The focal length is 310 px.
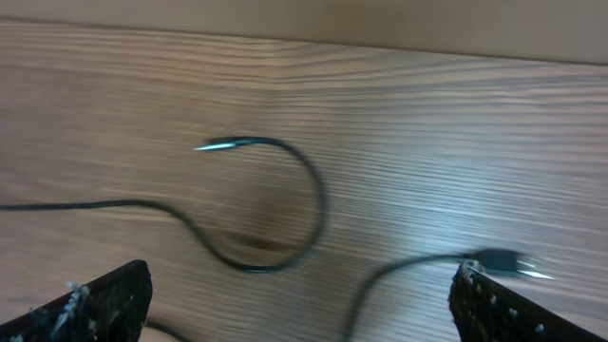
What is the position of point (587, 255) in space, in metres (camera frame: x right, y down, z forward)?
(0.187, 0.055, 0.202)

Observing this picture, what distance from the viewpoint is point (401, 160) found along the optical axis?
9.09 inches

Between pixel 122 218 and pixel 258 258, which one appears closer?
pixel 258 258

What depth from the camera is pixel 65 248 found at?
0.881 feet

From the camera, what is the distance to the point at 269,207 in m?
0.243

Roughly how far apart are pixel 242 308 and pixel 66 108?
248 mm

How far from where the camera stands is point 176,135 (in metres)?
0.265

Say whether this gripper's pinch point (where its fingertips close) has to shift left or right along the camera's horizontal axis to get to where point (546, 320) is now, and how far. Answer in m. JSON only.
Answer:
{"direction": "right", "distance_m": 0.051}

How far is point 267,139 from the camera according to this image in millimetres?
251

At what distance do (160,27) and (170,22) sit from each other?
1.3cm

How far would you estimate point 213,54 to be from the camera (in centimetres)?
27.1

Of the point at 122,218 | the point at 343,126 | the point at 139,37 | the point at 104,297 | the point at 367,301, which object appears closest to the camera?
the point at 104,297

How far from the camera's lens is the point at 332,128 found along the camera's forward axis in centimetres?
24.3

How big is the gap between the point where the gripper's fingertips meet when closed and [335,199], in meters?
0.143

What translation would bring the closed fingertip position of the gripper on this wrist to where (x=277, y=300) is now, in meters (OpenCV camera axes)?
(-0.019, 0.063, 0.136)

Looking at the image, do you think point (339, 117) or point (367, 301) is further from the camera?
point (339, 117)

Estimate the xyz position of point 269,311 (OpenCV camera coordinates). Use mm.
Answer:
(-27, 105, 232)

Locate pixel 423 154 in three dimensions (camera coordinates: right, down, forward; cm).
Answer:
(8.8, -1.3, 22.9)

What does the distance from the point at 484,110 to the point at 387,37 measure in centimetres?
9.2

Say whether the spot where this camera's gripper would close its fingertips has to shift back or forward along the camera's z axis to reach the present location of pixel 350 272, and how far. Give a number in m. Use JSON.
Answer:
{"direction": "forward", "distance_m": 0.131}

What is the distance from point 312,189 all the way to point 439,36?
0.149 meters

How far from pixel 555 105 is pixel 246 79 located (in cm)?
23.5

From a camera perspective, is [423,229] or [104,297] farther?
[423,229]

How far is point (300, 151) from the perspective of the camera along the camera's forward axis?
9.65 inches

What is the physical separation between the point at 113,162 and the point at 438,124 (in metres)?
0.274

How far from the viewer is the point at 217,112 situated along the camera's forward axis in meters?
0.262

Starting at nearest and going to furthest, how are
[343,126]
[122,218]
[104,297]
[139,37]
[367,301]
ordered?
[104,297] < [367,301] < [343,126] < [122,218] < [139,37]
